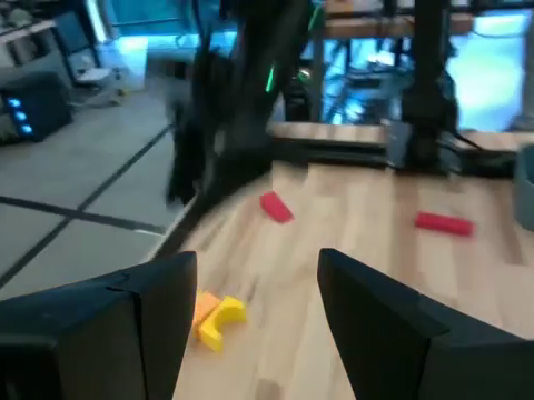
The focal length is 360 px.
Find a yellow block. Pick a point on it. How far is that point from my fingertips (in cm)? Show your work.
Where the fingertips would meet: at (256, 266), depth ≈ 11.0 cm
Yellow block: at (230, 311), depth ≈ 46.7 cm
Forward = object depth - fingertip depth = 46.7 - 11.0 = 35.7 cm
Right of the fingertips ≈ 0.0 cm
Down from the fingertips ≈ 12.1 cm
Distance = sqrt(forward^2 + right^2 + down^2) = sqrt(35.7^2 + 0.0^2 + 12.1^2) = 37.7 cm
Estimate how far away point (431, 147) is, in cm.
66.6
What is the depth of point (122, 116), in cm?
359.5
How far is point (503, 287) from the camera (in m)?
0.47
